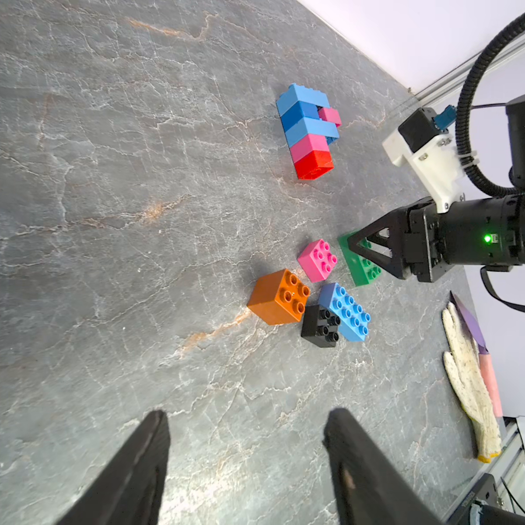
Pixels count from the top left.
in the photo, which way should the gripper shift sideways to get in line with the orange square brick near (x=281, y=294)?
Right.
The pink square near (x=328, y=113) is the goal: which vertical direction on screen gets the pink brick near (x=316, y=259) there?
Up.
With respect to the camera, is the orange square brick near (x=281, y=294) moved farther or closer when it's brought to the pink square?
Farther.
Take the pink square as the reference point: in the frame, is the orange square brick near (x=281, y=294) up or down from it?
Down.
